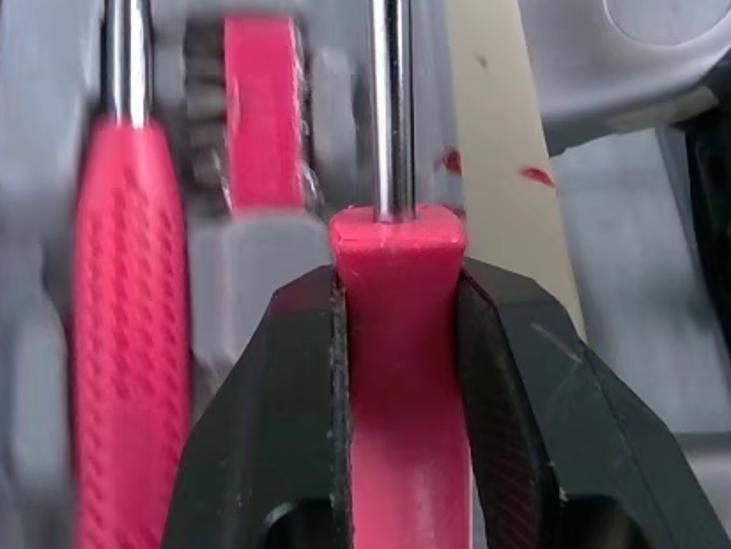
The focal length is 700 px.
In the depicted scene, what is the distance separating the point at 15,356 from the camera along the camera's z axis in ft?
0.410

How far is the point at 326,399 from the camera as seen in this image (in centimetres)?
6.8

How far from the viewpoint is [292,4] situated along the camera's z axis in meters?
0.148

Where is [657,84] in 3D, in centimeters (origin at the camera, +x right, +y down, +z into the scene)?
(12.6, -8.2, 29.7)

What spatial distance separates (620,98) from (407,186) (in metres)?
0.249

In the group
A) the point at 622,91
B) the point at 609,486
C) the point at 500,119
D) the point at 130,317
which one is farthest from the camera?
the point at 622,91

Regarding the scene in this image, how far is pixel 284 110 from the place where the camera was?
0.143m

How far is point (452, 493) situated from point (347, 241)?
40mm

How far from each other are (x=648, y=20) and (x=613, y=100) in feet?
0.119

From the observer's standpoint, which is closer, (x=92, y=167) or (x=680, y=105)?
(x=92, y=167)

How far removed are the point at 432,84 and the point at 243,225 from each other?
5.5 cm

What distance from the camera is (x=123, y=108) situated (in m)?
0.133

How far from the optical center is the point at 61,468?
0.410ft

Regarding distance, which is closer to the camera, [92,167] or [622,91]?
[92,167]

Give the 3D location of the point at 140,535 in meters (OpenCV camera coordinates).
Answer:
(-0.039, 0.045, 0.122)

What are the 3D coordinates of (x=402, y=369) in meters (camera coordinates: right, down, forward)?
(0.005, 0.012, 0.092)

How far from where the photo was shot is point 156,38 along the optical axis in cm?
14.2

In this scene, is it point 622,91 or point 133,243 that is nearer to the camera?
point 133,243

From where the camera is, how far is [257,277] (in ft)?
0.448

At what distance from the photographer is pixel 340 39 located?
0.507 feet

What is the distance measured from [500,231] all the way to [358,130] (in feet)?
0.153

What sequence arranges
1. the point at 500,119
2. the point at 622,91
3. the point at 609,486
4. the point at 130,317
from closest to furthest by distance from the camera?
1. the point at 609,486
2. the point at 130,317
3. the point at 500,119
4. the point at 622,91

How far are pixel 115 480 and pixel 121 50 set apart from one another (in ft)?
0.272
